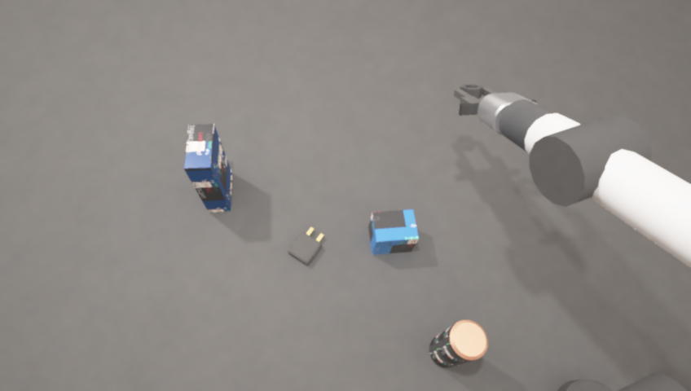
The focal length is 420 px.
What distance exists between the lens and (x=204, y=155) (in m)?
0.654

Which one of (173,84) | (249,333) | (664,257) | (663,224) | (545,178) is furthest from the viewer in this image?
(173,84)

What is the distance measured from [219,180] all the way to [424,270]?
39.4 centimetres

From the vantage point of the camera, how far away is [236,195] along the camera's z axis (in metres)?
0.803

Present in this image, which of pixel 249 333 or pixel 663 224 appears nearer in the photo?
pixel 663 224

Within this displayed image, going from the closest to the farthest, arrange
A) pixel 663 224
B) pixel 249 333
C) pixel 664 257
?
pixel 663 224 < pixel 249 333 < pixel 664 257

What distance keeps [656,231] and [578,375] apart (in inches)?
17.11

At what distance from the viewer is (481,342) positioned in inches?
22.53

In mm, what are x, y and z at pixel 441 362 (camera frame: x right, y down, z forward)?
(150, 262, 652)

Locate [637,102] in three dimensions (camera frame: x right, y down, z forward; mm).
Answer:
(680, -217, 969)

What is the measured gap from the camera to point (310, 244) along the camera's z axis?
2.452 feet

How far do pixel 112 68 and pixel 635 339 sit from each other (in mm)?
1171

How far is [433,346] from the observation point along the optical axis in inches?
26.12

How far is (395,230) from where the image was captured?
0.714 meters

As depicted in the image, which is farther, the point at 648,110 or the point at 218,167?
the point at 648,110

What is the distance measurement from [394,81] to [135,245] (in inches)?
25.22

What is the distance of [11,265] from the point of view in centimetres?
72.0

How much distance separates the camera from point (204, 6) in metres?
1.039

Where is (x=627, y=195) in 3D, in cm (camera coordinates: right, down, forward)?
(25.5, 0.0, 37.6)

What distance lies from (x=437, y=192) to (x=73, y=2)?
98.7 cm

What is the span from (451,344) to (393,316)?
6.12 inches

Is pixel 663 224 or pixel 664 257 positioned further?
pixel 664 257

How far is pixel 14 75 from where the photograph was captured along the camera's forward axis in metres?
0.908
